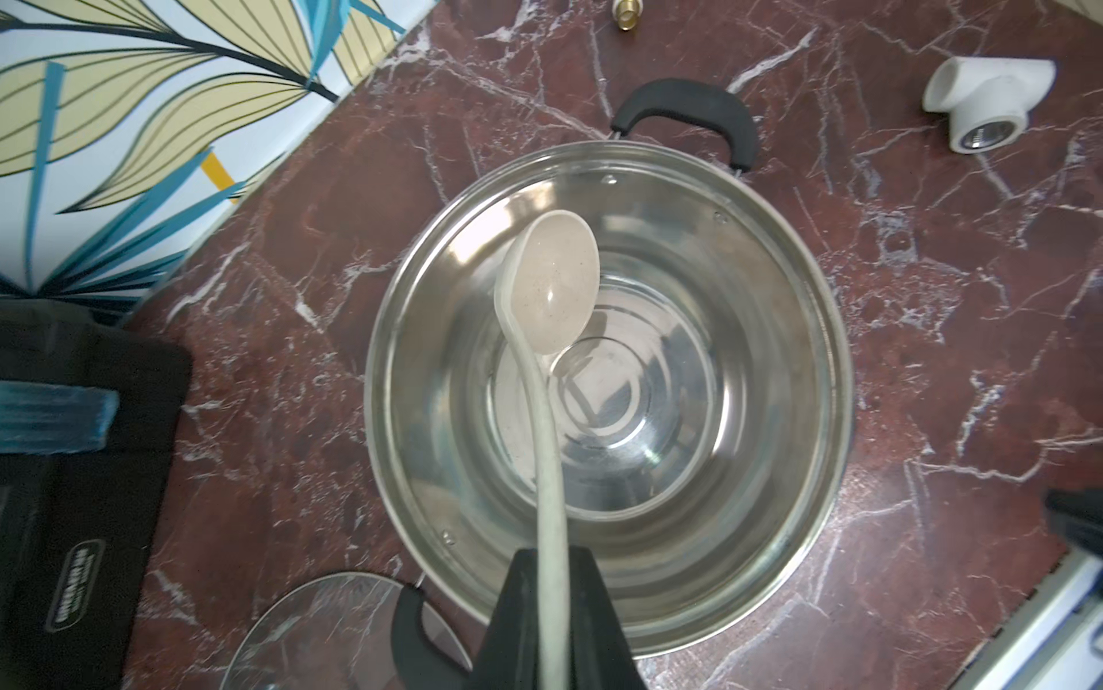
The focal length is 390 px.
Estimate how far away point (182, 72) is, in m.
0.36
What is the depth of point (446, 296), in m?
0.26
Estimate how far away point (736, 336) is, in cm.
27.1
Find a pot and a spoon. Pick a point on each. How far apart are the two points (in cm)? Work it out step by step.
Pot: pixel (702, 386), depth ≈ 30.7 cm
Spoon: pixel (546, 286), depth ≈ 25.6 cm
Offset across the image ≈ 14.1 cm
Depth offset = 30.7 - 25.6 = 5.1 cm
Total distance = √(offset across the image² + depth offset²) = √(14.1² + 5.1²) = 15.0 cm
